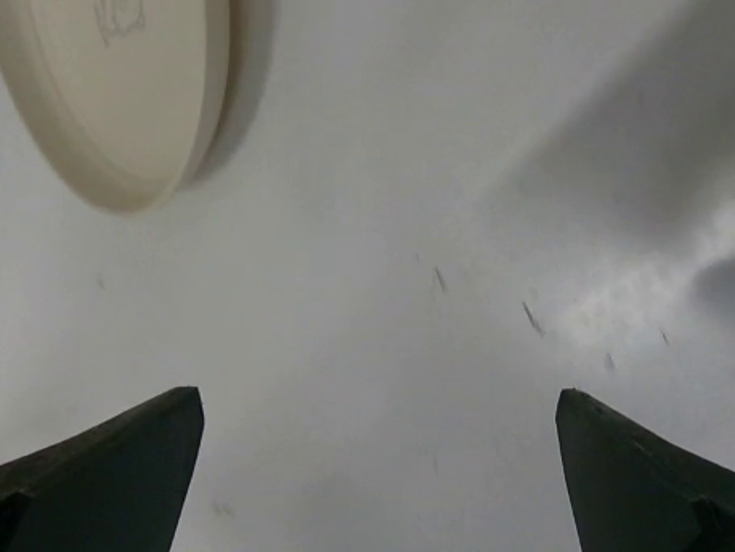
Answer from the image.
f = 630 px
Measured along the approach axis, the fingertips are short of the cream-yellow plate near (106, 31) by 223 millimetres.
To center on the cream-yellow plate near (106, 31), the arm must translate left.
